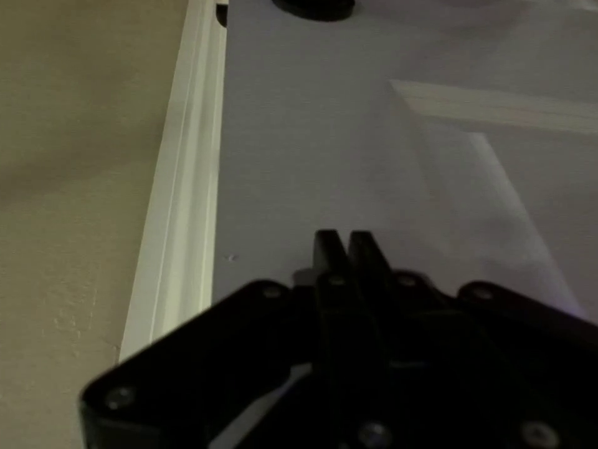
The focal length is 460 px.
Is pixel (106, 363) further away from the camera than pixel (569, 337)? yes
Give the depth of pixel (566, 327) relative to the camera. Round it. Depth: 11 cm.
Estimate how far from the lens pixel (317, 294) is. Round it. About 12 cm from the camera.
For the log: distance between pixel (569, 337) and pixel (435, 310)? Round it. Looks like 3 cm.
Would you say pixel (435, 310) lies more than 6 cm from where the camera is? yes
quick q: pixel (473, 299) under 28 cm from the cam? yes
